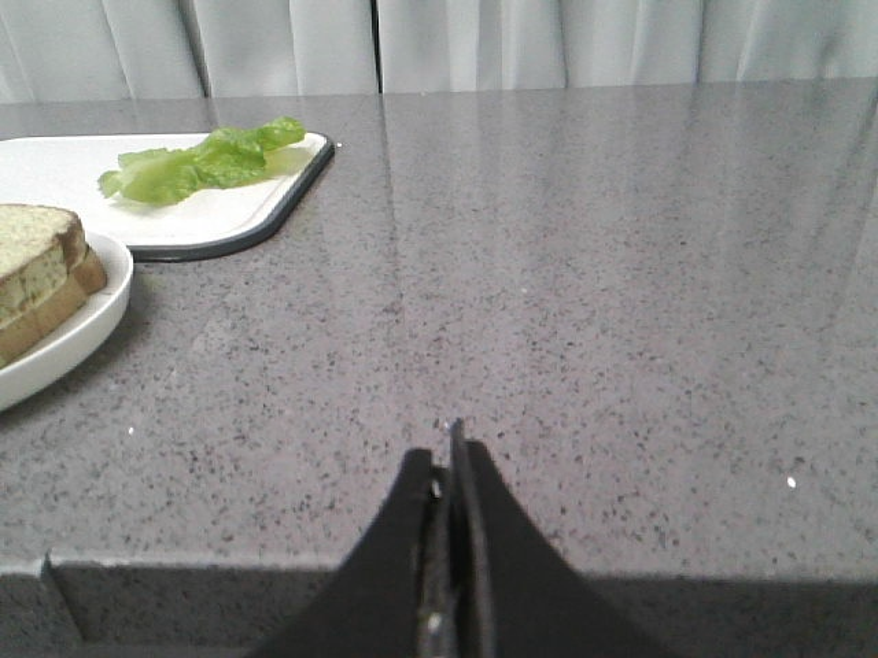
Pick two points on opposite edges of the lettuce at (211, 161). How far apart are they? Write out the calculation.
Actual span ≈ 14.0 cm
Edge pixels: (101, 190), (303, 137)
Span in the image = √((303 − 101)² + (190 − 137)²) = 209 px
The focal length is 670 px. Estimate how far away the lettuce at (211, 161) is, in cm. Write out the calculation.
Distance = focal length × actual span ÷ span in the image = 670 × 14.0 ÷ 209 = 44.9 cm
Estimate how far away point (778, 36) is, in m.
0.682
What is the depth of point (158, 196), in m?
0.429
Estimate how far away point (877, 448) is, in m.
0.223
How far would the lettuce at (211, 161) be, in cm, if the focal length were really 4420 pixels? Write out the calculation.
Distance = focal length × actual span ÷ span in the image = 4420 × 14.0 ÷ 209 = 296.1 cm
